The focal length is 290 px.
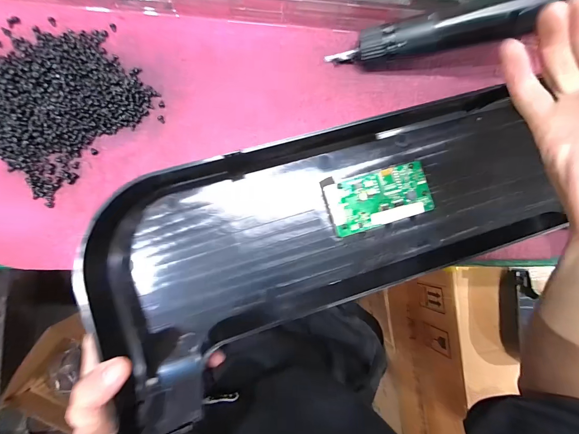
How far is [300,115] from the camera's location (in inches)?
10.56

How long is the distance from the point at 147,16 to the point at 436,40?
258 millimetres

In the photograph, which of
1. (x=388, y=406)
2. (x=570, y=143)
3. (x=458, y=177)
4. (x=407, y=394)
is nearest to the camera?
(x=570, y=143)

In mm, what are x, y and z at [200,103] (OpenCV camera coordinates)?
(-80, -103, 259)

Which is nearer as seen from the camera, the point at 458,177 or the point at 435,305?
the point at 458,177

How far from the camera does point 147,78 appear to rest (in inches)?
10.02

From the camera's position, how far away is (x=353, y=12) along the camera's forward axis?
27.0 centimetres

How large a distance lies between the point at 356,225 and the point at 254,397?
0.218 m

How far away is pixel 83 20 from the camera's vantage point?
9.86 inches

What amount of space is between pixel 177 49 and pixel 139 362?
10.75 inches

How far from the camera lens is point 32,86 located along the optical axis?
0.766 feet

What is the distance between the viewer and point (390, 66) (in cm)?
28.8

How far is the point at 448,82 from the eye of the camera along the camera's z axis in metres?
0.284

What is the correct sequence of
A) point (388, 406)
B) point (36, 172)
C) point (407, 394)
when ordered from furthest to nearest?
point (388, 406) → point (407, 394) → point (36, 172)

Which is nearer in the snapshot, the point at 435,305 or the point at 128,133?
the point at 128,133

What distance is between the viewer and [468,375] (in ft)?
1.717

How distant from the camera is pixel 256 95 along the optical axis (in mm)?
264

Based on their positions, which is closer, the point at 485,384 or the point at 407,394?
the point at 485,384

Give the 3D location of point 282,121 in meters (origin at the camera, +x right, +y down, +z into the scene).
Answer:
(-0.007, -0.088, 0.265)

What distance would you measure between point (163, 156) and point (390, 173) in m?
0.206

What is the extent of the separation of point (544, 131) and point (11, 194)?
1.262 feet

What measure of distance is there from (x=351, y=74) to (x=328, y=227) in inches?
6.02

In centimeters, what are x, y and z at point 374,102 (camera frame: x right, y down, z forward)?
(8.3, -11.2, 27.9)
